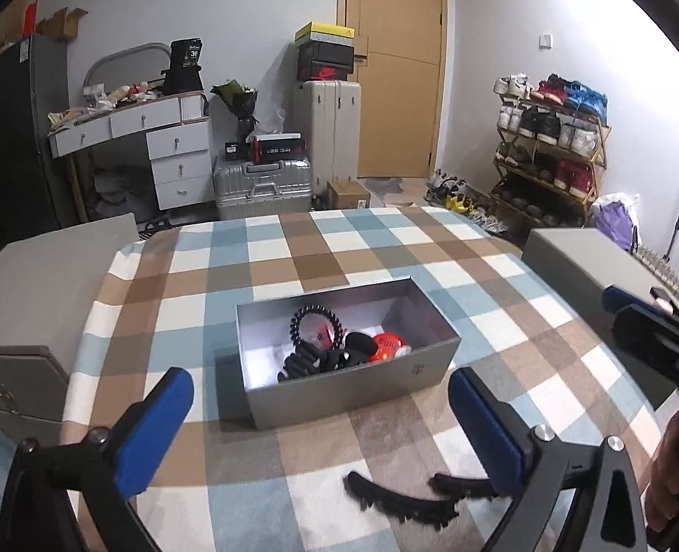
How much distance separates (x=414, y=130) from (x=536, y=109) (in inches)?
46.28

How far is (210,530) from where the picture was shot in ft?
0.469

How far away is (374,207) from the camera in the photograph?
1.801 m

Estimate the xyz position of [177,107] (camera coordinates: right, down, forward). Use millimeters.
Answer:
(-798, -860, 1177)

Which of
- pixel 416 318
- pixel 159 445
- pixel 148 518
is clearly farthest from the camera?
pixel 416 318

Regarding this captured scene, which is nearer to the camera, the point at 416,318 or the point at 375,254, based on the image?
the point at 416,318

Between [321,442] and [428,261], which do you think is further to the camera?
[428,261]

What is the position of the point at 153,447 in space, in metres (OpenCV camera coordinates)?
(-0.055, 0.052, 0.067)

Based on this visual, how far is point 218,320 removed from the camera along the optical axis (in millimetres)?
329

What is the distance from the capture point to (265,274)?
16.20 inches

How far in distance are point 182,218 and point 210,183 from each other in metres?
0.272

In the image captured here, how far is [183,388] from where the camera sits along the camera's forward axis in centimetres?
9.4

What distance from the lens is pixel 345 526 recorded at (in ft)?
0.525

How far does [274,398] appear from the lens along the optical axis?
0.654 feet

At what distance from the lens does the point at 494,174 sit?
1871 mm

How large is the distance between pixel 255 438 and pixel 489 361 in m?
0.256

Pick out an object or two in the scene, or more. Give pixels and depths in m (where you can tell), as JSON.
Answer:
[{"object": "shoe rack", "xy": [550, 148]}, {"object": "open grey box", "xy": [349, 395], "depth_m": 0.228}, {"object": "checked tablecloth", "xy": [270, 256], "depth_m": 0.451}, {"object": "black spiral hair tie", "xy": [314, 327]}, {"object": "black toothed hair clip", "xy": [397, 502], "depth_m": 0.170}, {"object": "dresser", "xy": [173, 148], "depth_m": 1.292}]

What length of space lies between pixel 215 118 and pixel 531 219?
6.439 feet
